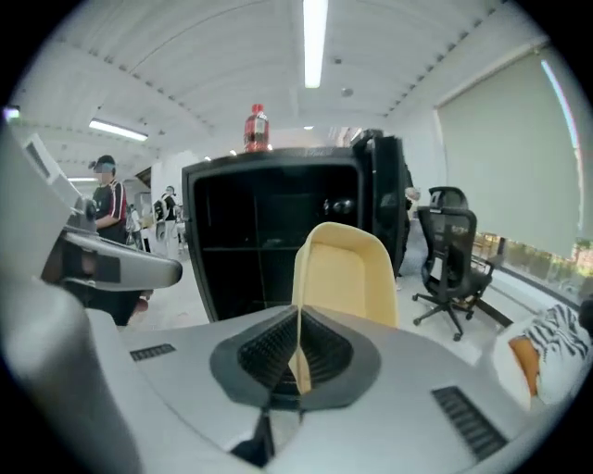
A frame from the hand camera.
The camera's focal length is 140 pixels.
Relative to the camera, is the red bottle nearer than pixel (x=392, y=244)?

no

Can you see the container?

yes

